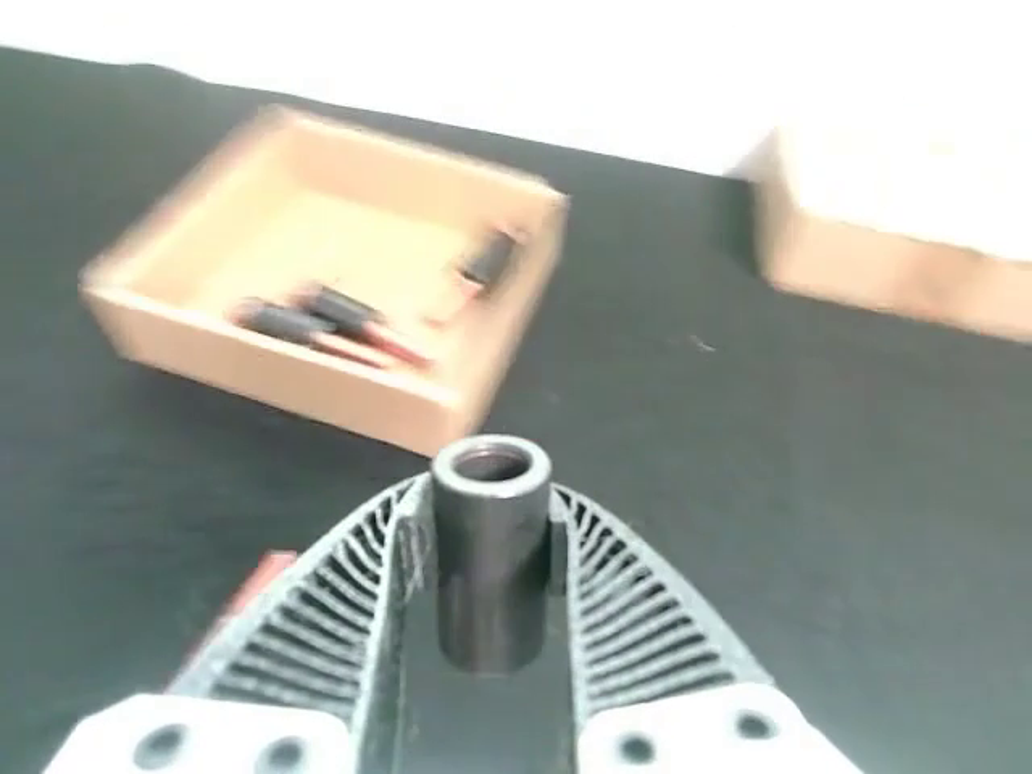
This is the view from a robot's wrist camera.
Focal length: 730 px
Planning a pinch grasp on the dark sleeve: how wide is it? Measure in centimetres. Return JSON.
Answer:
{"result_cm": 2}
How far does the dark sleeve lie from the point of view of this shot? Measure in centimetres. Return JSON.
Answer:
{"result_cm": 12}
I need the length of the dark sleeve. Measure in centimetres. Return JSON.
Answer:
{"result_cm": 4}
